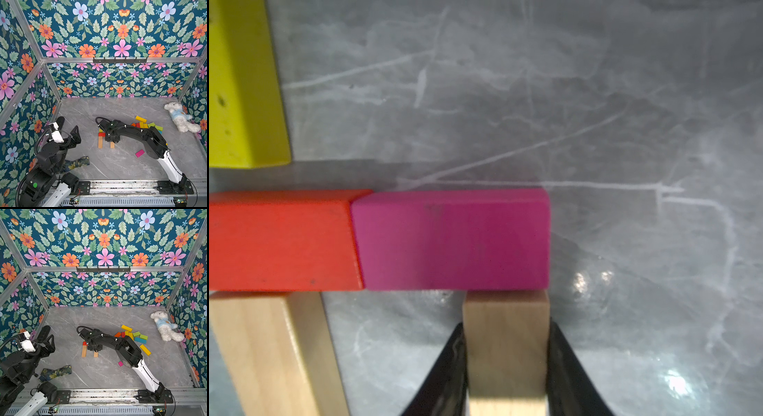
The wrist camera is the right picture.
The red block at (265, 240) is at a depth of 8 cm.
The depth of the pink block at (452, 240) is 7 cm.
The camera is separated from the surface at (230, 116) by 7 cm.
